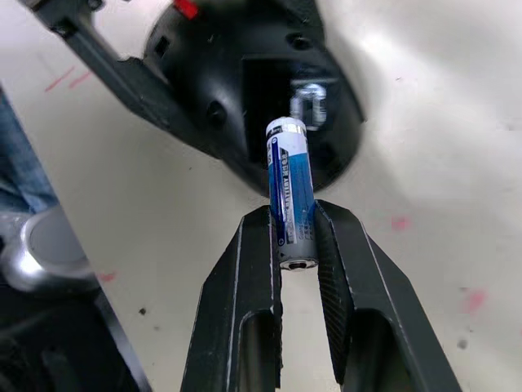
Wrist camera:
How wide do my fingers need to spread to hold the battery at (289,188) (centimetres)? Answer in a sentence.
Side to side, the width of the battery at (289,188) is about 1.3 centimetres.
